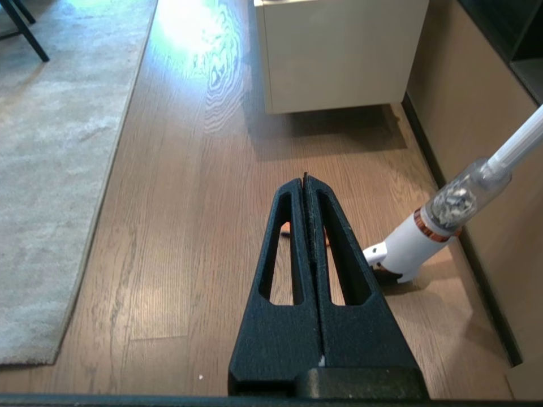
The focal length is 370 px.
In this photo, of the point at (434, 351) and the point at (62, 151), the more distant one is the point at (62, 151).
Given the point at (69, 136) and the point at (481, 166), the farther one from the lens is the point at (69, 136).
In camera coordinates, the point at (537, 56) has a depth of 24.4 inches.
